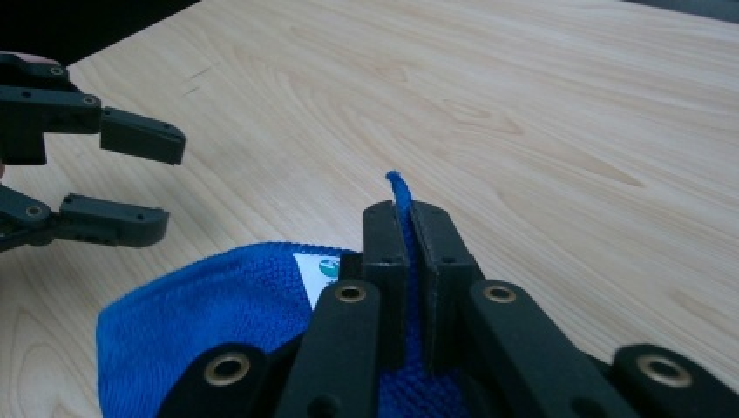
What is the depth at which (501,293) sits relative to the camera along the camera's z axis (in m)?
0.07

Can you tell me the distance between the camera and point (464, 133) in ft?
0.81

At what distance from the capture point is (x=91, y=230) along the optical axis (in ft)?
0.53

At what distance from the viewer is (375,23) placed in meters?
0.35

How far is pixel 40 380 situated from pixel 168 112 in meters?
0.21

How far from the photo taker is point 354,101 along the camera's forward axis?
11.24 inches

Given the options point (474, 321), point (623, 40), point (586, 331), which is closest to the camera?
point (474, 321)

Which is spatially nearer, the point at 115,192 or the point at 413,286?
the point at 413,286

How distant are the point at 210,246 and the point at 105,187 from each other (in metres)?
0.11

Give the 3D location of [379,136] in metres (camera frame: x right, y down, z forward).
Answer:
(0.007, -0.049, 0.258)

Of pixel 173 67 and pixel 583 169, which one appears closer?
pixel 583 169

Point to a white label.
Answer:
[319,270]

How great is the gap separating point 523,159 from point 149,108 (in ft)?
0.99

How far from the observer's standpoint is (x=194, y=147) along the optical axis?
0.922ft

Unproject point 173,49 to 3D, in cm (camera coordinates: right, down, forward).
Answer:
(-19.9, -16.2, 38.4)

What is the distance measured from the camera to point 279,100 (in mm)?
301

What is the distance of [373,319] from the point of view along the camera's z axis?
0.06 metres

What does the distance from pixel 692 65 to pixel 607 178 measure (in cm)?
12.7
